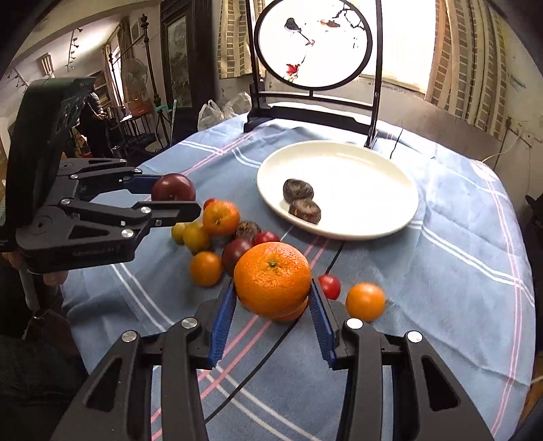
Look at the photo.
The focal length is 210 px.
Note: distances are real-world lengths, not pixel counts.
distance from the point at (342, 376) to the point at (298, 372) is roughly 40 mm
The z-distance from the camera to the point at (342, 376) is 144 mm.
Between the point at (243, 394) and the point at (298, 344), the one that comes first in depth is the point at (243, 394).
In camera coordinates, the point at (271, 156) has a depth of 347 mm.
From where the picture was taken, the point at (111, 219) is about 100 mm away.
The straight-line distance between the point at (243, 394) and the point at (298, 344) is 69 mm.
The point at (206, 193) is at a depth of 339 mm.
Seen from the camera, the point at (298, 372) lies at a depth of 151 mm.
